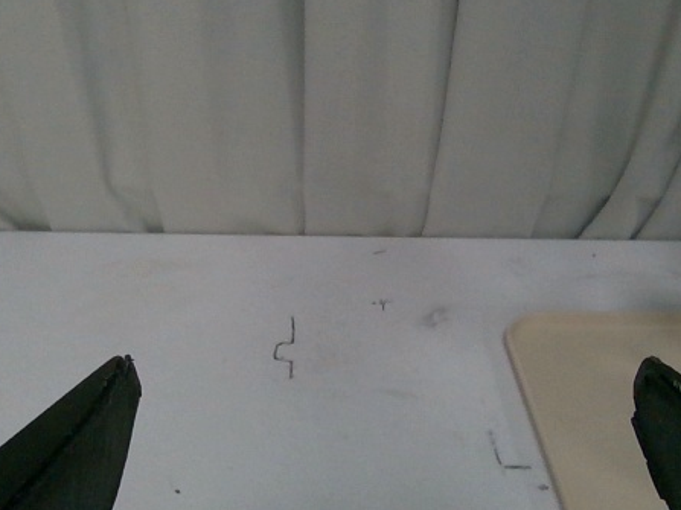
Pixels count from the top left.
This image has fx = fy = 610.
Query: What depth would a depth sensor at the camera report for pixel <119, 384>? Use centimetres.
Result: 9 cm
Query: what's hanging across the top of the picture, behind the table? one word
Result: curtain
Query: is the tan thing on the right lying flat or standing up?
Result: lying flat
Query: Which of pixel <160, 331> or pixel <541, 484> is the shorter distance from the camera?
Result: Pixel <541, 484>
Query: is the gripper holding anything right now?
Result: no, there's nothing between its fingers.
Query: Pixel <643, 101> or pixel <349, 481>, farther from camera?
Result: Pixel <643, 101>
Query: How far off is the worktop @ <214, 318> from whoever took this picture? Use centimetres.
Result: 51 cm
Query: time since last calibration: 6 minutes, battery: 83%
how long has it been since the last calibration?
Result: it's been 6 minutes since the last calibration.
